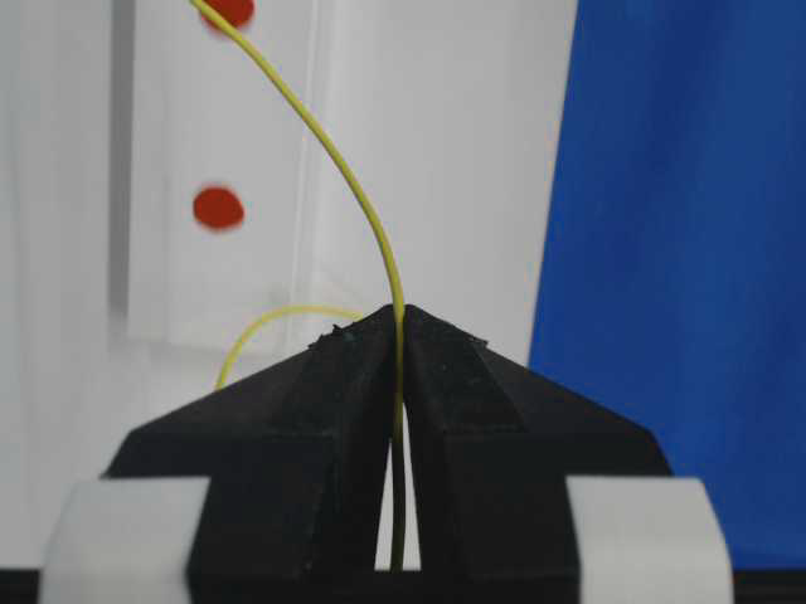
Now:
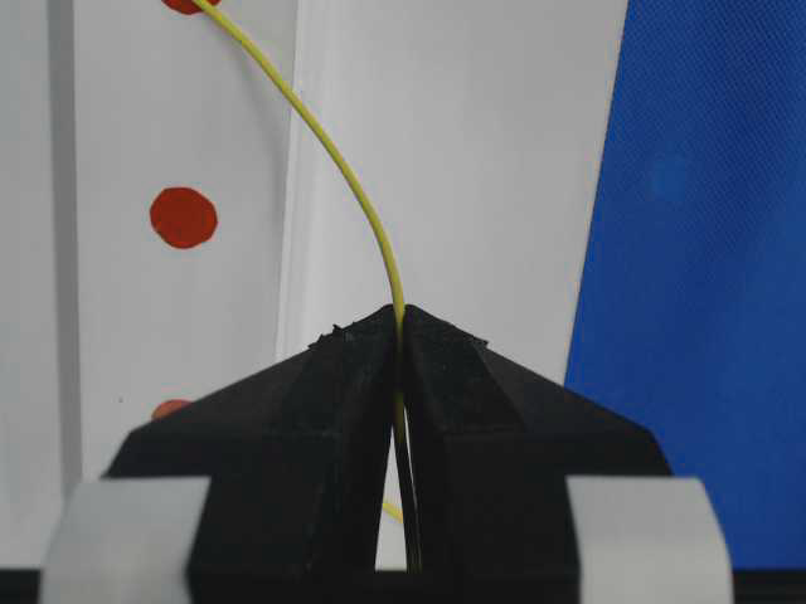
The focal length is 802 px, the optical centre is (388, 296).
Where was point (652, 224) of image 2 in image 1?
[621, 53]
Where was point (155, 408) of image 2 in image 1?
[196, 195]
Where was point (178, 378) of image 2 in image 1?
[216, 166]
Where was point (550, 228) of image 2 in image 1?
[534, 55]
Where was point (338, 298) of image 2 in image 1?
[352, 117]
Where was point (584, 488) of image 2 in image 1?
on the gripper
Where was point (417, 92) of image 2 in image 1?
out of view
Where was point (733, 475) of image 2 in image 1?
[699, 289]
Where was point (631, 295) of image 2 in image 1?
[605, 117]
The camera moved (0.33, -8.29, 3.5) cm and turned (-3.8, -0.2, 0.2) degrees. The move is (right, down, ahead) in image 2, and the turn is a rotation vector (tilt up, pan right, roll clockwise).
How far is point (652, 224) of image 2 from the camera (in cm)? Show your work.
Same point in image 1: (621, 53)
Lens distortion: small
With the camera's turn undone = (621, 53) rotated by (3.8, 0.2, -0.2) degrees = (628, -7)
Shift in y = -7 - 224 = -231 px
Pixels from centre = -7 - 296 = -303 px
Depth = (focal length * move down - pixels from centre * move ahead) / shift = (802 * (-8.29) - (-303) * 3.5) / (-231) = (-6648.58 - (-1060.5)) / (-231) = -5588.08 / (-231) = 24.2 cm
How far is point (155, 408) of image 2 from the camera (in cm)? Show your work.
Same point in image 1: (196, 195)
Lens distortion: small
With the camera's turn undone = (196, 195) rotated by (3.8, 0.2, -0.2) degrees = (196, 141)
Shift in y = 141 - 408 = -267 px
Pixels from centre = 141 - 296 = -155 px
Depth = (focal length * move down - pixels from centre * move ahead) / shift = (802 * (-8.29) - (-155) * 3.5) / (-267) = (-6648.58 - (-542.5)) / (-267) = -6106.08 / (-267) = 22.9 cm
